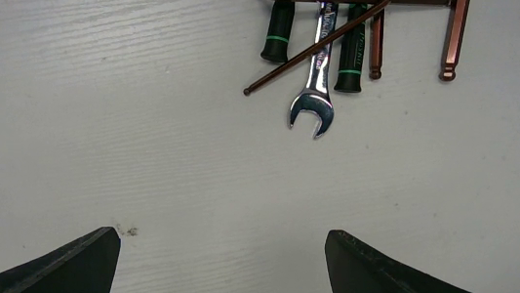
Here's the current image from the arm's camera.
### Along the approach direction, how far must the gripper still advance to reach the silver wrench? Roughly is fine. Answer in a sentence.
To be level with the silver wrench, the gripper must still advance 15 cm.

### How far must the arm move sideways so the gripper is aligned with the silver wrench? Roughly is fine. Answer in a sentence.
For the fingers to line up with the silver wrench, the hand should shift 6 cm to the right.

